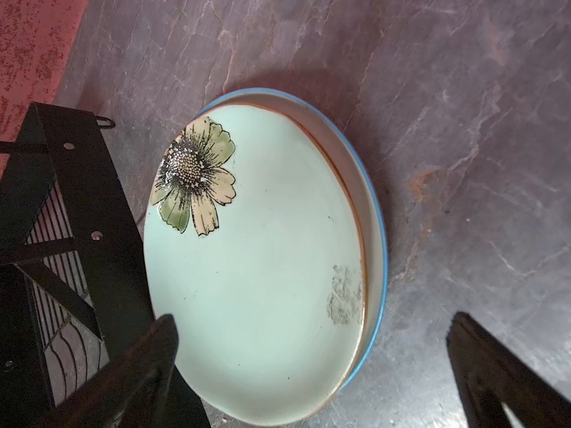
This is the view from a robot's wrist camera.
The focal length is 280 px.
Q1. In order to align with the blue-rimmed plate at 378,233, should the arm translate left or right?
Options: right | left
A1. right

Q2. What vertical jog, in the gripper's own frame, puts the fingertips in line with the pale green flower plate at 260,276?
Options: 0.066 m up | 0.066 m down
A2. 0.066 m down

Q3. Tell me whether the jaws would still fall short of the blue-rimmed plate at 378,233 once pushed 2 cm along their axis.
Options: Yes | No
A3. Yes

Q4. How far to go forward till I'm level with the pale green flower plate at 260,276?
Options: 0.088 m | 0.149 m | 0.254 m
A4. 0.088 m

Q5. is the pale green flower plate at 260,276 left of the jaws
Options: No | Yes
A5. Yes

